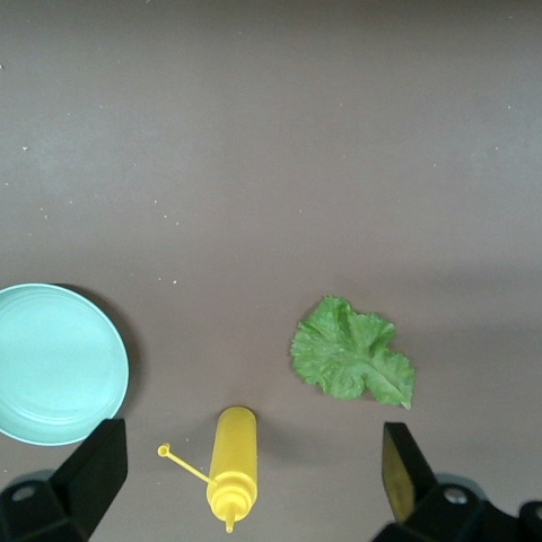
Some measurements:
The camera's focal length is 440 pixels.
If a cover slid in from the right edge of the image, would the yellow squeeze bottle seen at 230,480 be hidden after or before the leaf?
After
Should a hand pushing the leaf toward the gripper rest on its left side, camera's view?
No
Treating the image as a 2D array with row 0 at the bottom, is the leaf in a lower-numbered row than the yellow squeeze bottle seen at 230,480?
No
